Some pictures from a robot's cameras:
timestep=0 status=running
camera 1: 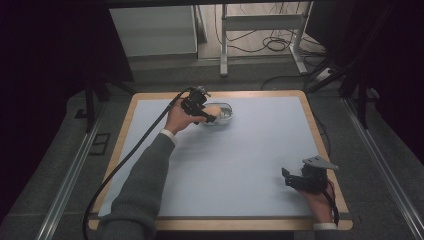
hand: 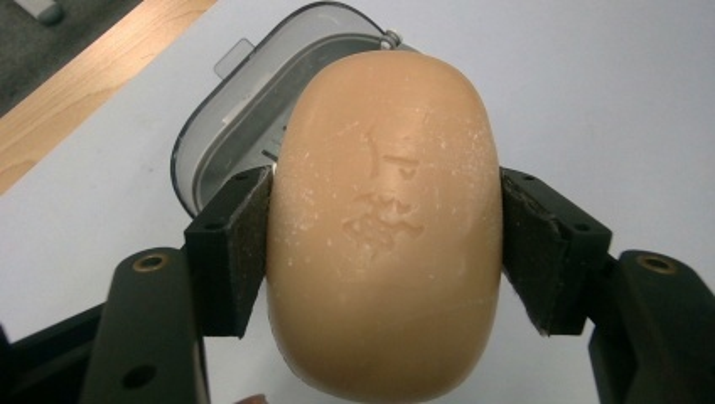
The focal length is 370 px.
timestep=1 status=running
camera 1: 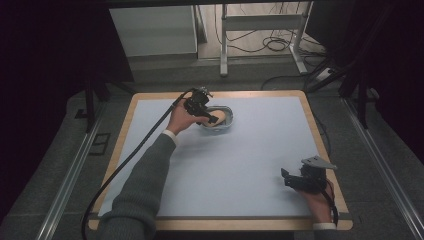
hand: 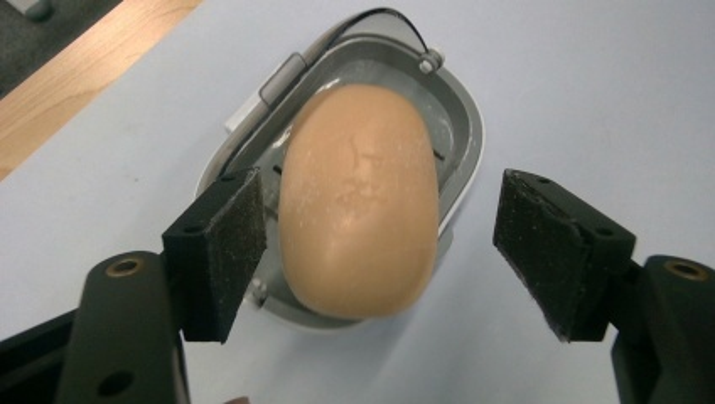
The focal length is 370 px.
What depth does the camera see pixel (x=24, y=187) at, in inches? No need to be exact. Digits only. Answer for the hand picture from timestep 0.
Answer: 8
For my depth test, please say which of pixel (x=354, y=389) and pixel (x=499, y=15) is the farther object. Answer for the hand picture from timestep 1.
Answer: pixel (x=499, y=15)
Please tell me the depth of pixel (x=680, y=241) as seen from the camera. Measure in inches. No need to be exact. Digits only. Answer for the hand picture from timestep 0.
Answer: 8
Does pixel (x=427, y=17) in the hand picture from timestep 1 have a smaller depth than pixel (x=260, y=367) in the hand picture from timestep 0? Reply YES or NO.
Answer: NO.
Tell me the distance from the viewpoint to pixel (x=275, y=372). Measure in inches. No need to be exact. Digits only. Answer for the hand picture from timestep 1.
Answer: 6
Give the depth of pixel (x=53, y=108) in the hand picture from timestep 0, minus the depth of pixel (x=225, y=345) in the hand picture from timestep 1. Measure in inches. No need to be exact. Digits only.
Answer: 3
